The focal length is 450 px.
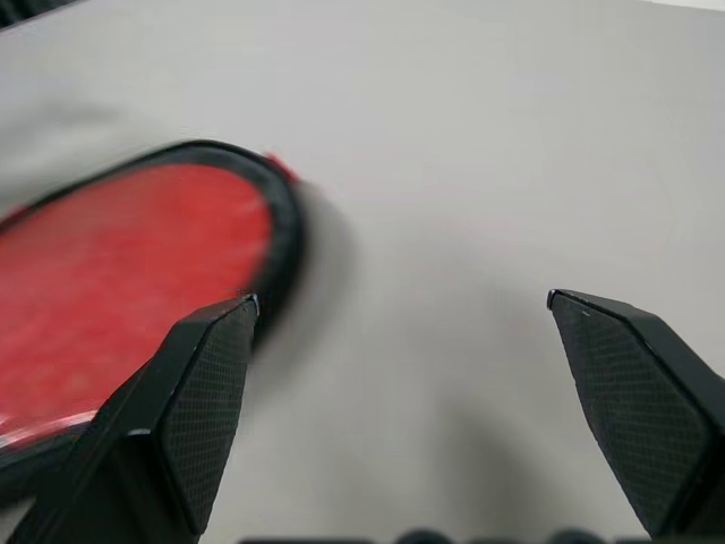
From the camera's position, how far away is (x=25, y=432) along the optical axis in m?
0.170

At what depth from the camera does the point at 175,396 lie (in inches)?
2.47

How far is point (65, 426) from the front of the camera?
0.168 metres

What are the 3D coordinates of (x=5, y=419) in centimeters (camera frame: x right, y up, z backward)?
(-14.4, -6.0, -17.5)

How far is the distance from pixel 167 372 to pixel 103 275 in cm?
17.9

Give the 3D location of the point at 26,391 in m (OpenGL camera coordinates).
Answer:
(-0.141, -0.051, -0.182)

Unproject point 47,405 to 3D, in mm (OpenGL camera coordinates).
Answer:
(-128, -55, -176)

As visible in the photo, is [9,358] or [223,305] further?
[9,358]

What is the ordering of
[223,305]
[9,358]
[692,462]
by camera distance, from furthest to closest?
[9,358], [223,305], [692,462]

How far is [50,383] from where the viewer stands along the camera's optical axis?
0.183m

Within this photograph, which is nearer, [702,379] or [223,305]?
[702,379]

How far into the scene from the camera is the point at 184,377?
0.066m

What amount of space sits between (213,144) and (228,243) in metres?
0.092

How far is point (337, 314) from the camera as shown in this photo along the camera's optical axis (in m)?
0.201

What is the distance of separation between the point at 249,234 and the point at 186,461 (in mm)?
157

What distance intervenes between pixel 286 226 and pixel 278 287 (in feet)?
0.105

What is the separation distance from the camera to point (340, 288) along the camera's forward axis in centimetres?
21.2

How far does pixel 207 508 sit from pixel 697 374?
78 millimetres

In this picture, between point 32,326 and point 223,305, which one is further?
point 32,326

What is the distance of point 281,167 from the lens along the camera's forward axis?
28.1 centimetres

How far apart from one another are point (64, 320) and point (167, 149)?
0.421 feet

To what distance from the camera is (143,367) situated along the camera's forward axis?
71 millimetres

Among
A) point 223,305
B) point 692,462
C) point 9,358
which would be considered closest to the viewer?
point 692,462
